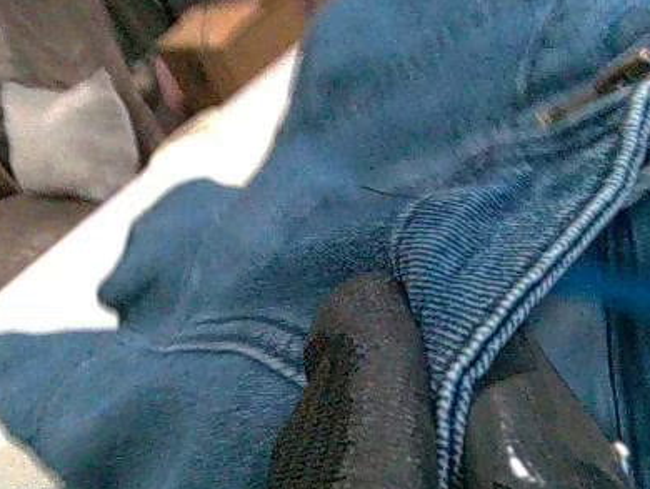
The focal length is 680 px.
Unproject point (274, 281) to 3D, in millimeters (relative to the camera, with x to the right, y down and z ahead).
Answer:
(-11, 8, 143)

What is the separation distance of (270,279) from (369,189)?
0.028 m

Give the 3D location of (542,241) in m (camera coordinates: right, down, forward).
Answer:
(0.027, 0.000, 0.082)

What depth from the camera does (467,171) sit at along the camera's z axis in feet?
0.375

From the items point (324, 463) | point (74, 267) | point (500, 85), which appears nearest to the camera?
point (324, 463)

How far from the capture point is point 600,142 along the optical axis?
0.091m

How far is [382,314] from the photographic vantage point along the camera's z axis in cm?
7.5

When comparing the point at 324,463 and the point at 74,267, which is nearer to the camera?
the point at 324,463

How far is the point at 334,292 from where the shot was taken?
82 mm

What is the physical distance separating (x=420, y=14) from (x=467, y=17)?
0.016 meters

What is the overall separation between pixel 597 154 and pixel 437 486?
5.2 centimetres

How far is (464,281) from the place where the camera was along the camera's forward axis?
0.081 m

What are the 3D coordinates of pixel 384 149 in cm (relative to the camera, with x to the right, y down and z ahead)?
(1.3, -2.0, 14.4)

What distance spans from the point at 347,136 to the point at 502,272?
0.083 m

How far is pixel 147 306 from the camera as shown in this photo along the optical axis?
1.104 feet

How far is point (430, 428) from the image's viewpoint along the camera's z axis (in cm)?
6.5

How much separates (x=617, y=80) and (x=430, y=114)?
0.153ft

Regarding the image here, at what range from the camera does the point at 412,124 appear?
14.0cm

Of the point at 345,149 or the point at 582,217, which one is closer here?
the point at 582,217

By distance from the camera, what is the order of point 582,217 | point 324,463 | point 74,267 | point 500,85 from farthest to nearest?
point 74,267
point 500,85
point 582,217
point 324,463

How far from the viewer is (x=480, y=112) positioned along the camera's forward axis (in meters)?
0.125

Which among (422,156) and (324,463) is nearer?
(324,463)
